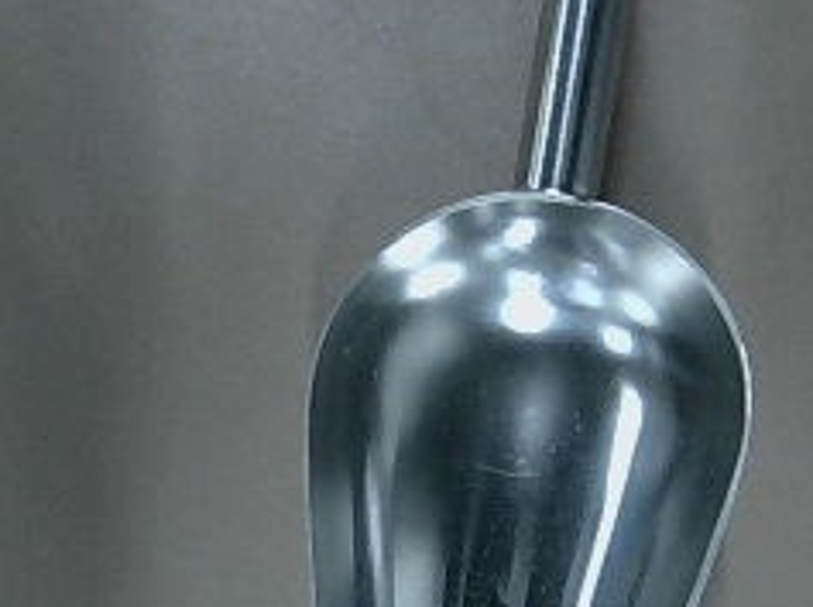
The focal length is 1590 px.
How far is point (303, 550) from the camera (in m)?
0.389
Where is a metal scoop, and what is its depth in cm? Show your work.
Position in the image: (533, 372)
Edges: (355, 286), (711, 286)
Apparent span = 711 - 355 = 356 px
True span ≈ 7.7 cm
Distance from the camera = focal length × true span / apparent span = 1590 × 7.7 / 356 = 34.4 cm
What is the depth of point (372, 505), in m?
0.364
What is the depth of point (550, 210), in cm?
34.4
